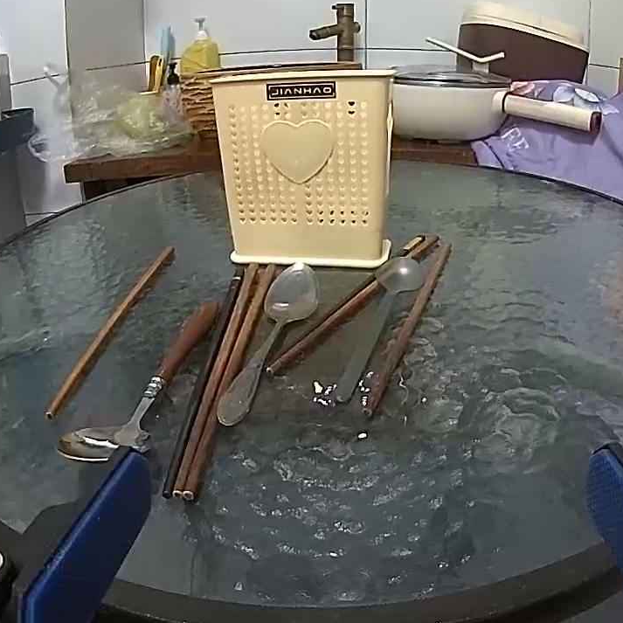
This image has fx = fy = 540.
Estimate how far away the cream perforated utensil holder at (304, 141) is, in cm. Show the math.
True span ≈ 13.3 cm
Edge pixels: (223, 166), (389, 169)
Span in the image = sqrt((389 - 223)^2 + (169 - 166)^2) = 166 px
Distance from the camera = focal length * true span / span in the image = 540 * 13.3 / 166 = 43.3 cm
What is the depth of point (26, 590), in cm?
5.9
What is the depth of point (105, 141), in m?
0.97
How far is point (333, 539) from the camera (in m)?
0.20
